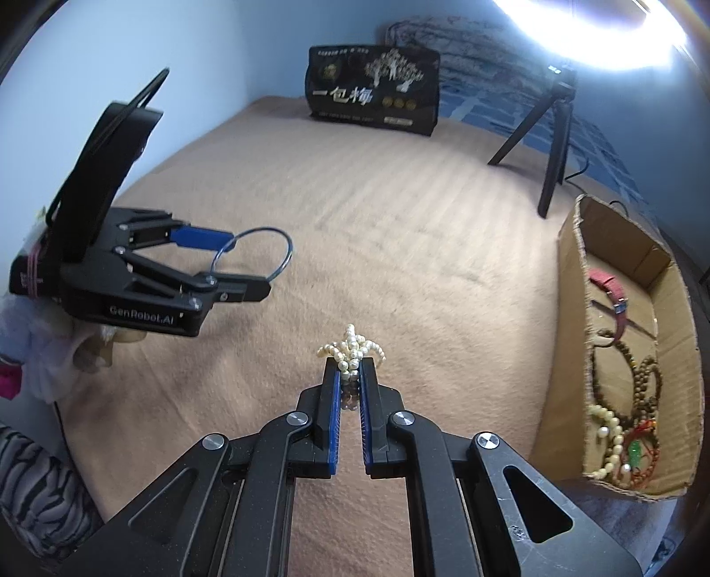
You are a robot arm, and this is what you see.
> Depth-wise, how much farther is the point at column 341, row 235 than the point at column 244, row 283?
3.3 inches
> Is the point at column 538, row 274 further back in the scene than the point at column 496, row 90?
No
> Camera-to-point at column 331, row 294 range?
8.3 inches
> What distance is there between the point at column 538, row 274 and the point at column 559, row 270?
1.1 inches
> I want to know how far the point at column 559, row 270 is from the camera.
8.0 inches
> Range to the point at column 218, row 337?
7.6 inches
